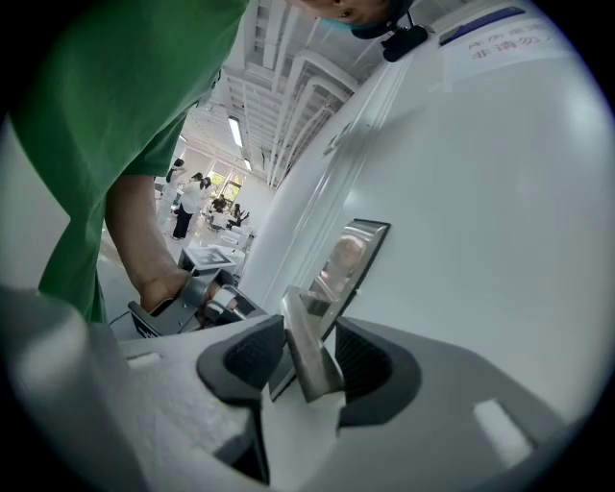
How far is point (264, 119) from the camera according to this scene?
4.525 feet

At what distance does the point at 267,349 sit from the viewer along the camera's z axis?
8.5 centimetres

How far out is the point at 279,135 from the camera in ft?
4.396
